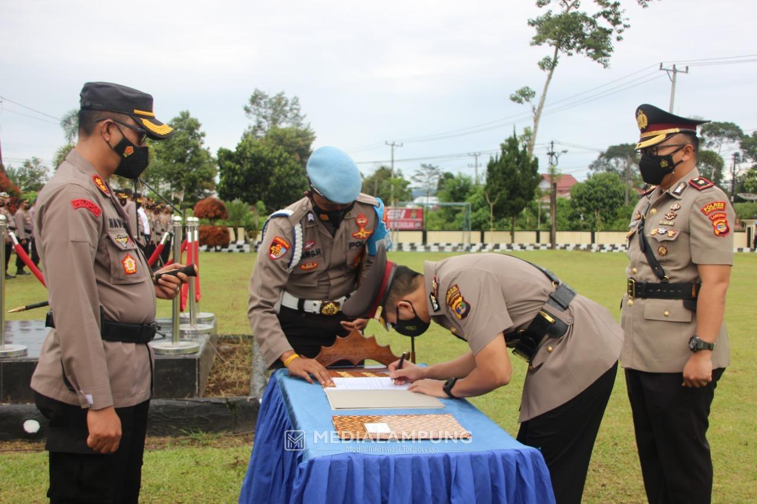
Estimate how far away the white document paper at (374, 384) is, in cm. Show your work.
Opposite edges: (335, 385), (407, 385)
Actual size ≈ 30.2 cm
Apparent size = 407 - 335 = 72 px
Focal length ≈ 620 px
Distance = focal length * actual size / apparent size = 620 * 30.2 / 72 = 260.1 cm
